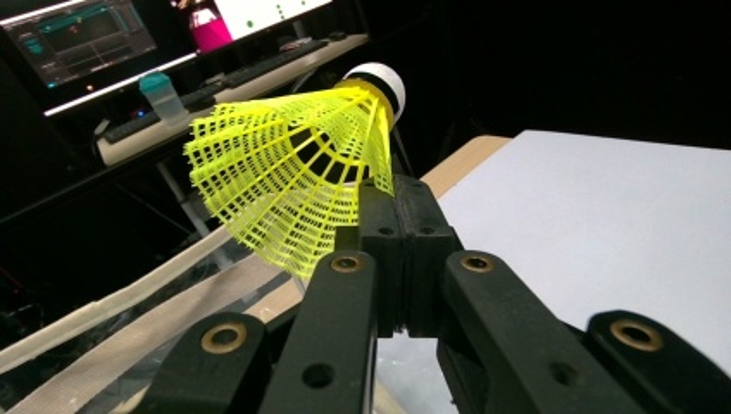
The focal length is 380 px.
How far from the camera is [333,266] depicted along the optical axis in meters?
0.076

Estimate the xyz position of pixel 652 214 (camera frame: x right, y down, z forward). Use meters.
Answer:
(0.319, 0.008, 0.413)

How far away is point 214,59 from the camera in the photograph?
5.176 feet

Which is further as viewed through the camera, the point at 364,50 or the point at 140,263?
the point at 140,263

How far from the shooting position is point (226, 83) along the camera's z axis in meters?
1.393

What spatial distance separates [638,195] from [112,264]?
1.743m

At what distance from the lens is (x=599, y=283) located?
362 millimetres

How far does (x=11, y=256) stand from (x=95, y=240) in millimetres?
247

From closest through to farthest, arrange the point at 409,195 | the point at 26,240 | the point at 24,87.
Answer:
1. the point at 409,195
2. the point at 24,87
3. the point at 26,240

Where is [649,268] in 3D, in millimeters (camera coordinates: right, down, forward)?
(275, 59, 360)

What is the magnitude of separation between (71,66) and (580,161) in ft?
5.140

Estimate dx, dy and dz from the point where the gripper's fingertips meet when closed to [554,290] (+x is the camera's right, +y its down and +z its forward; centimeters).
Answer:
(17.8, 8.1, 25.9)

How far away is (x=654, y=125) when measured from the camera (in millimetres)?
965

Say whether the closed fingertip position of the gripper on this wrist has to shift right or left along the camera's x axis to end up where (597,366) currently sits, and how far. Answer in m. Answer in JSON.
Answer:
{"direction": "right", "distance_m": 0.021}

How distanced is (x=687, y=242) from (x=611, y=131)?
83.3 centimetres

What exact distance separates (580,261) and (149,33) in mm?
1584

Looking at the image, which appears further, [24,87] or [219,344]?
[24,87]

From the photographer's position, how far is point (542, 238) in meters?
0.432

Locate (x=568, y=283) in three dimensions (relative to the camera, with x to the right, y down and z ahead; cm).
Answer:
(20.2, 7.7, 37.3)

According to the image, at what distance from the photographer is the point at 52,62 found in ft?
4.082

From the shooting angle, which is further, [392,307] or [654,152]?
[654,152]

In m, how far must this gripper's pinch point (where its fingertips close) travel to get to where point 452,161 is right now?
0.580

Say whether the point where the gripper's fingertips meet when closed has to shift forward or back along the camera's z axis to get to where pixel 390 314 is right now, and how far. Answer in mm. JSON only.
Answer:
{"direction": "back", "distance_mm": 27}

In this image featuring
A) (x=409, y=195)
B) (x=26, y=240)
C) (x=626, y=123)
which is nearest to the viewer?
(x=409, y=195)

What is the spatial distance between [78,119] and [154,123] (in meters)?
0.307

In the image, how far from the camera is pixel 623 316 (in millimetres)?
63

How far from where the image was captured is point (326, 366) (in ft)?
0.168
